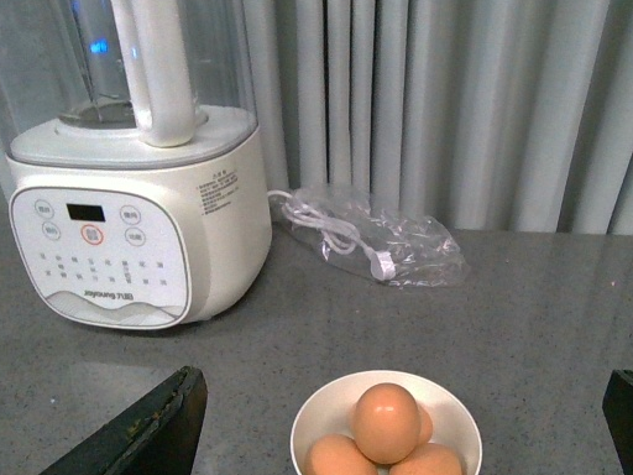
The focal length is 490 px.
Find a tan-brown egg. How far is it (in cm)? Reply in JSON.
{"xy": [385, 421], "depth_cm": 28.2}
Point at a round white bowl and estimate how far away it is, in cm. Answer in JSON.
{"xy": [322, 417], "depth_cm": 33.7}
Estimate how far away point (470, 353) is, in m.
0.449
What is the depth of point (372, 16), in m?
0.536
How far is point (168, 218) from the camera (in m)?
0.381
